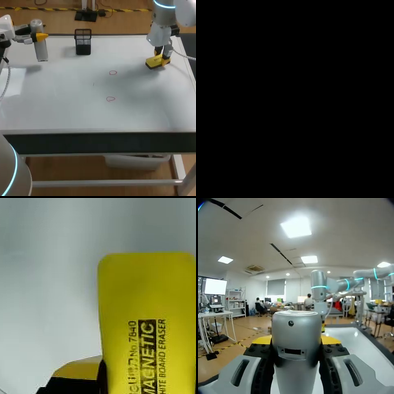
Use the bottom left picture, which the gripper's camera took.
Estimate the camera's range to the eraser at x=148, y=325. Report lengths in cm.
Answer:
9.1 centimeters or so.
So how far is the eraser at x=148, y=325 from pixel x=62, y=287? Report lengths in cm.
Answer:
The distance is about 10.0 centimeters.
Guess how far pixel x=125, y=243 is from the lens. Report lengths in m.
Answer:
0.155 meters.
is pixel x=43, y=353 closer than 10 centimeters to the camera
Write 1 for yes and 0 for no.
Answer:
0
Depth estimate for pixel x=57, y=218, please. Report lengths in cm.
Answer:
Pixel x=57, y=218 sits about 17.1 centimeters away.
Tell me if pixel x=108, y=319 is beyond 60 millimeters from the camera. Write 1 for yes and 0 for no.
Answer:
1
